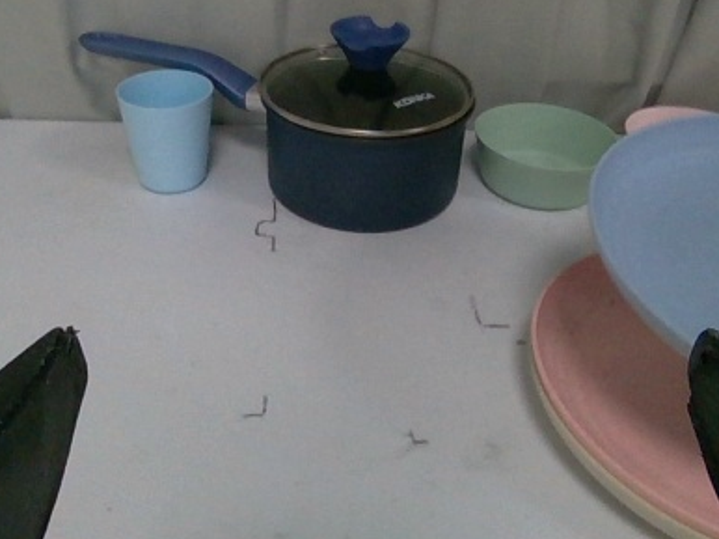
which nearer the blue cup or the green bowl = the blue cup
the blue cup width (real) = 6.4 cm
approx. length of the blue cup = 10.3 cm
Euclidean the pink plate at pixel (611, 381)–the blue cup at pixel (151, 131) = 36.3 cm
